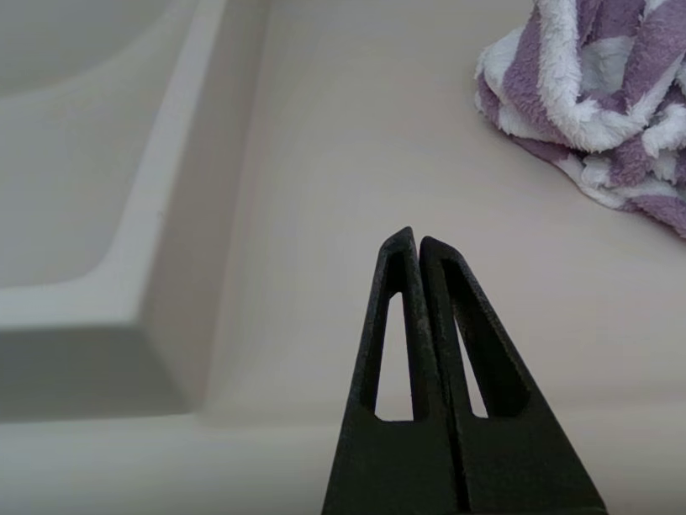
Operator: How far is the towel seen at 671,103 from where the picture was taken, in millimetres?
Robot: about 214 millimetres
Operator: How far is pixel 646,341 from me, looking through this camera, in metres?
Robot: about 0.20 metres
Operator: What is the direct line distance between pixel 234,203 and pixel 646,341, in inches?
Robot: about 8 inches
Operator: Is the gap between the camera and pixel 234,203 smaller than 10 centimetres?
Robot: no
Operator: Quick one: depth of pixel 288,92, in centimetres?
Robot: about 32 centimetres
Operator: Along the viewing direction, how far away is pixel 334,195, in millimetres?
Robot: about 265 millimetres
